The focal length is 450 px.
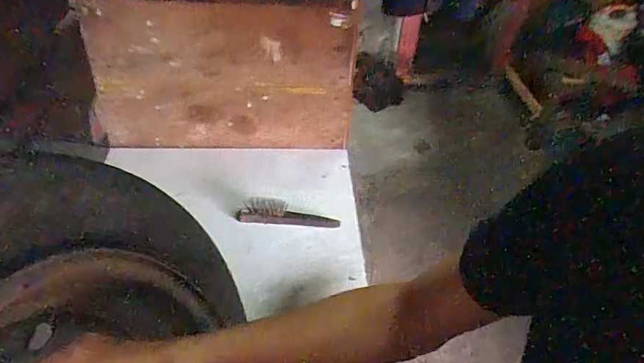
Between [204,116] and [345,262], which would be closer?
[345,262]

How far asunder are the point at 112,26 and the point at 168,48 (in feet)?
0.343

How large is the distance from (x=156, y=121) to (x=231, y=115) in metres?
0.170

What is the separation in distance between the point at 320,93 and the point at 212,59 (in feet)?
0.779

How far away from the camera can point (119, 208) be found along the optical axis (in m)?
0.488

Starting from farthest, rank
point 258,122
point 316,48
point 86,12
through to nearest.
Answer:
point 258,122 → point 316,48 → point 86,12

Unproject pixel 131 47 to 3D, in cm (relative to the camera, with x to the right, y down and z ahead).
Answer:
(-37.3, -26.1, 88.8)

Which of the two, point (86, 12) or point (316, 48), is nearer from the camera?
point (86, 12)

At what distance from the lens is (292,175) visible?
101.1cm

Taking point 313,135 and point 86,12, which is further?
point 313,135

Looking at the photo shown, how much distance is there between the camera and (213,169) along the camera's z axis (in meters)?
0.971

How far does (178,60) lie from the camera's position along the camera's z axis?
93.4 cm

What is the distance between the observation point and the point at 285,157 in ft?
3.491

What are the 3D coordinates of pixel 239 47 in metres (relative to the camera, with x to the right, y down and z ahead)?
(-0.164, -0.267, 0.900)

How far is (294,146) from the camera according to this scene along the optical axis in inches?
42.31

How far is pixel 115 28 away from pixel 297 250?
0.540 meters

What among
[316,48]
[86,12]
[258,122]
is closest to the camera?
[86,12]

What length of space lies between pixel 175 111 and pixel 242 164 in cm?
19.4

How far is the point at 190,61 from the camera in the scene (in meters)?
0.936

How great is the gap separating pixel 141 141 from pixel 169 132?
72mm

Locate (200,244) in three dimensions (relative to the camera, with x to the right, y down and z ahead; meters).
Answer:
(-0.147, 0.076, 0.550)

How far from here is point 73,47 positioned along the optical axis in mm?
870

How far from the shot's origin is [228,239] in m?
0.879
